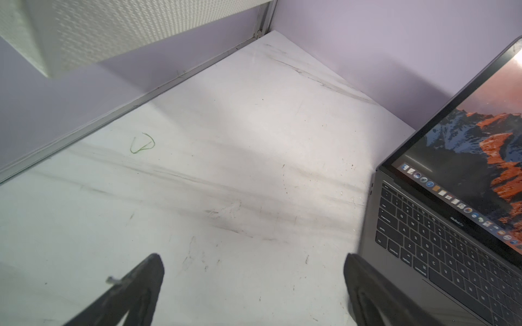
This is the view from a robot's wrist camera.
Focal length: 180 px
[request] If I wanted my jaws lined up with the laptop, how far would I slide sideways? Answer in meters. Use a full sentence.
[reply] Centering the tool tip on the laptop calls for a sideways translation of 0.278 m to the right.
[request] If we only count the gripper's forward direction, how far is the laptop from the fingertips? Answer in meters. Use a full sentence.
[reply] Measured along the approach axis, the fingertips are short of the laptop by 0.133 m.
